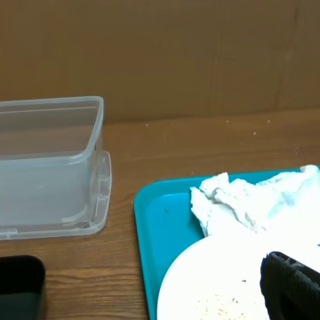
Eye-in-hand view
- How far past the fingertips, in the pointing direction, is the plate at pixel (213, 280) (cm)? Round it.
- 11 cm.
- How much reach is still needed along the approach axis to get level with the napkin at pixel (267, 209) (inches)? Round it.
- 7 in.
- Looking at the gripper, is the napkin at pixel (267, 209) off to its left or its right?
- Right.
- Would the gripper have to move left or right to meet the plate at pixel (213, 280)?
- Right.
